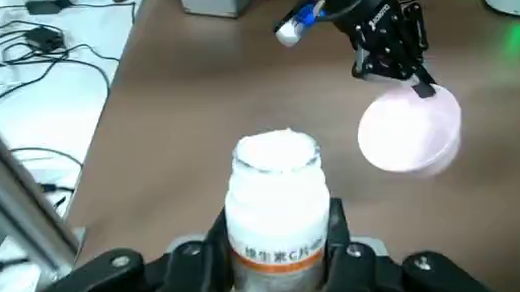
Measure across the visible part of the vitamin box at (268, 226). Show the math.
Real size ≈ 3.1 cm
Opposite edges: (226, 226), (327, 226)
Size in the image = 327 − 226 = 101 px
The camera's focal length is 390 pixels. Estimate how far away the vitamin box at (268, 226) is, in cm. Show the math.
Distance = focal length × real size / size in the image = 390 × 3.1 / 101 = 12.0 cm
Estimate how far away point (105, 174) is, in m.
0.645
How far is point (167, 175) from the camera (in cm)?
64.1
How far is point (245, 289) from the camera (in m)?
0.122
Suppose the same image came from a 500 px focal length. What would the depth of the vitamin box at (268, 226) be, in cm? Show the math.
Distance = focal length × real size / size in the image = 500 × 3.1 / 101 = 15.3 cm
